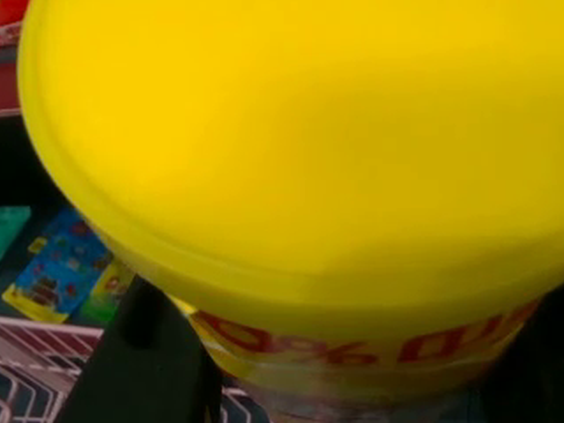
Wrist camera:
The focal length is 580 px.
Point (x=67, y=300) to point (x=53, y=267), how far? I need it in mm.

Around 62 millimeters.

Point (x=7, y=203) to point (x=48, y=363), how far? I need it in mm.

Around 465 millimeters.

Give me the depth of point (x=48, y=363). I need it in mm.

Around 597 millimeters.

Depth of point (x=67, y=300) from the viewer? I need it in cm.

Around 77.9 centimeters.

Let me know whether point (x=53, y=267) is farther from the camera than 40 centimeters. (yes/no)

Yes.

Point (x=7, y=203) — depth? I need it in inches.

Around 38.2 inches.

